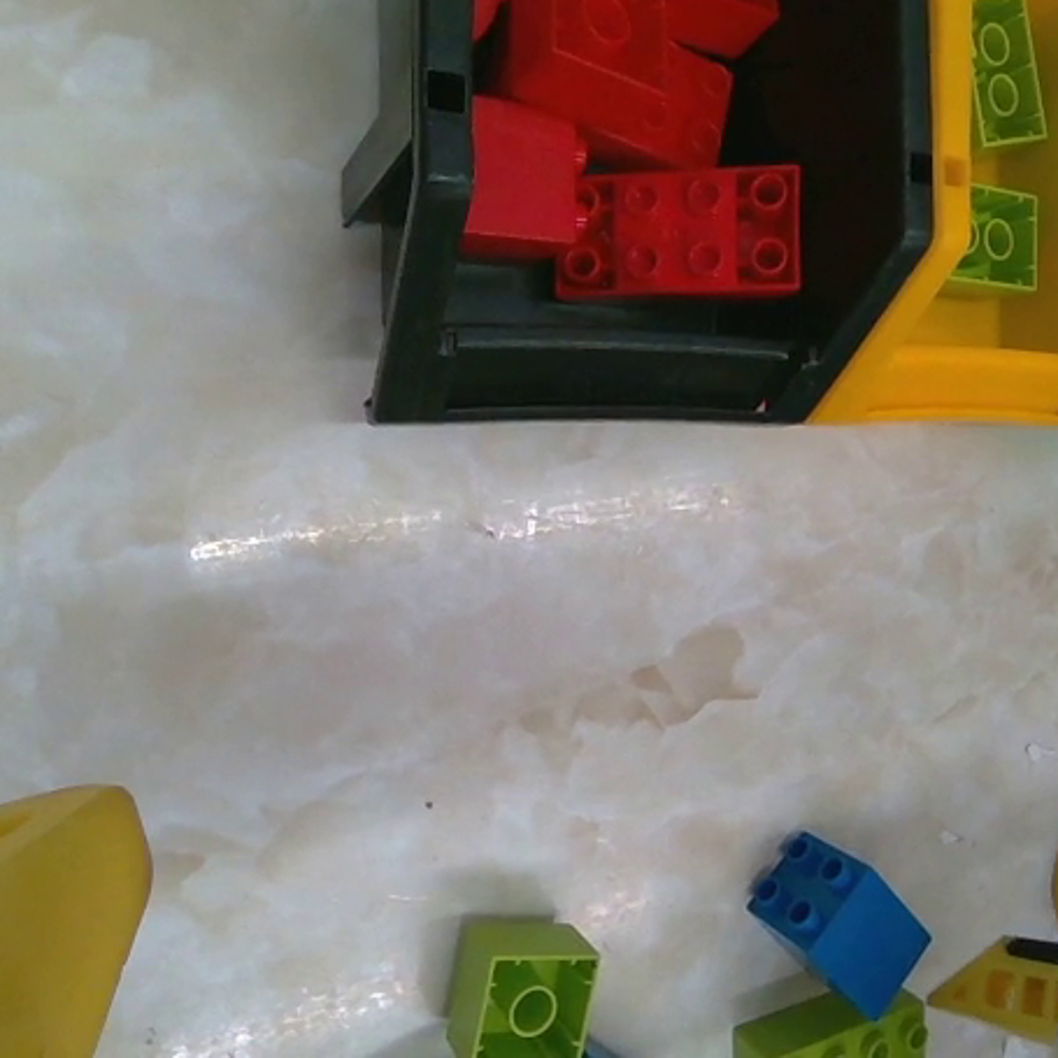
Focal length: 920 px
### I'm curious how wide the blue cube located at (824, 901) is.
33 mm

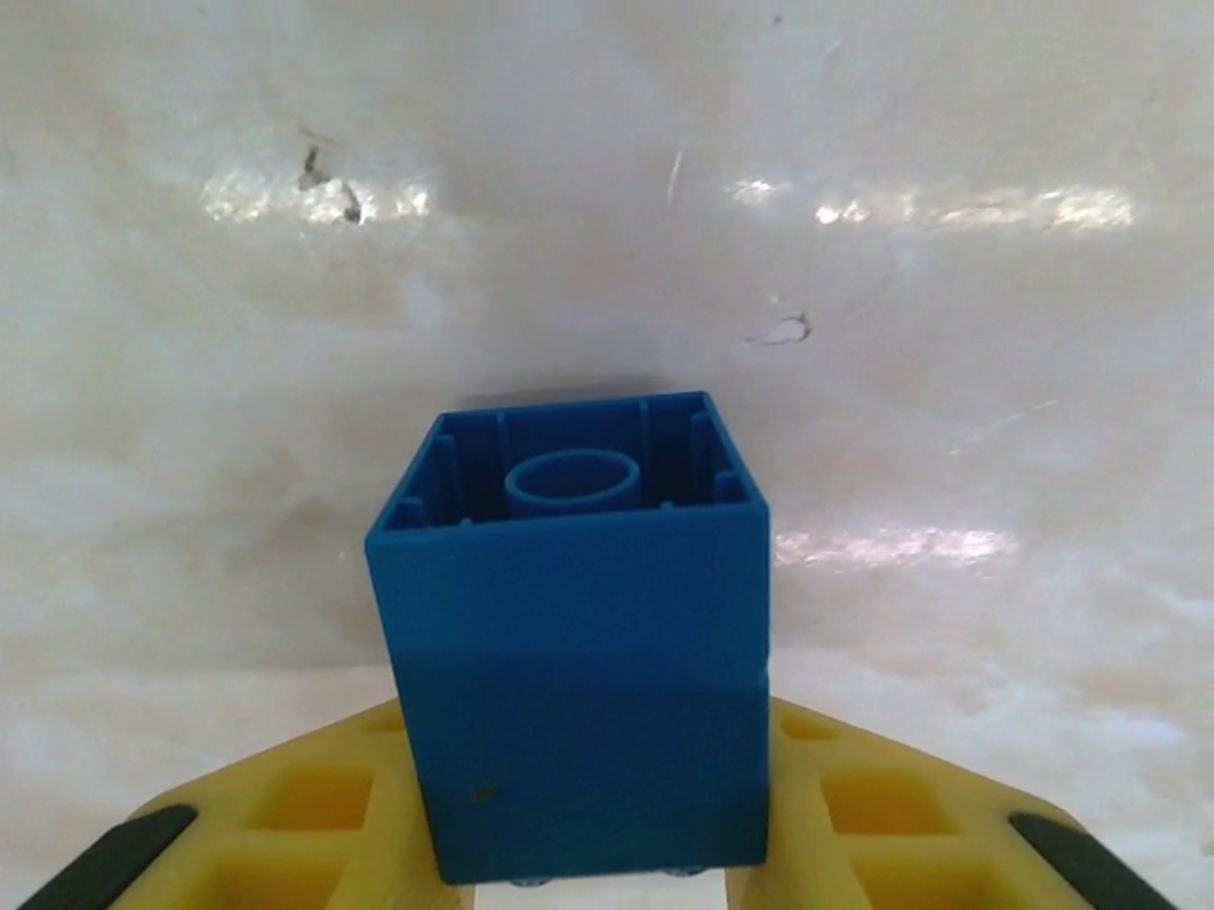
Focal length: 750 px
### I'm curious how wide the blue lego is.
34 mm

